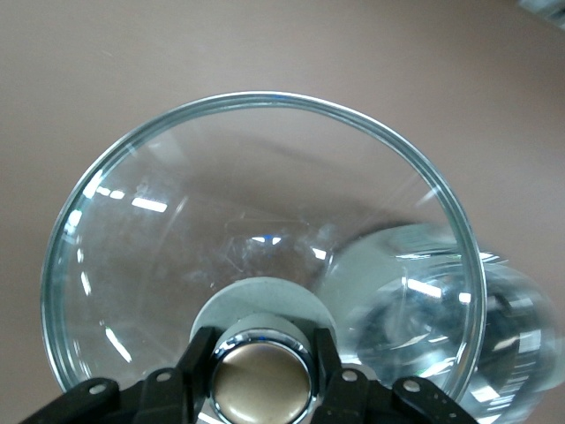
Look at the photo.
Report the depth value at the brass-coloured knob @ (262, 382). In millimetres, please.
128 mm
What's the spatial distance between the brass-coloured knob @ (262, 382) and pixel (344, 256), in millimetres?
268 mm
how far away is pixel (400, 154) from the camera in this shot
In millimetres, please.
190 mm
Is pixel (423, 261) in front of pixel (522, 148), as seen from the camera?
Yes
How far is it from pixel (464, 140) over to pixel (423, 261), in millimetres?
186 mm
